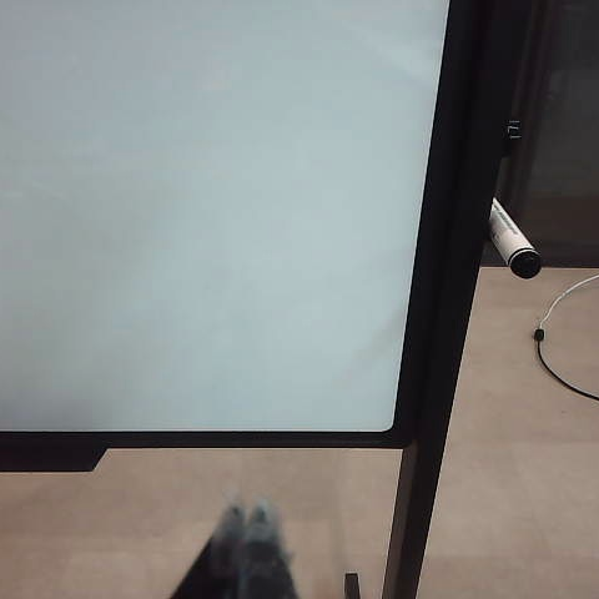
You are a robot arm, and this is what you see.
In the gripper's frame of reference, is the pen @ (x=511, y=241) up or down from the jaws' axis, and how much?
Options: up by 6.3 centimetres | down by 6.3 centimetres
down by 6.3 centimetres
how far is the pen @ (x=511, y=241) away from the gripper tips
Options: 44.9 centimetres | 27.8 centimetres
27.8 centimetres
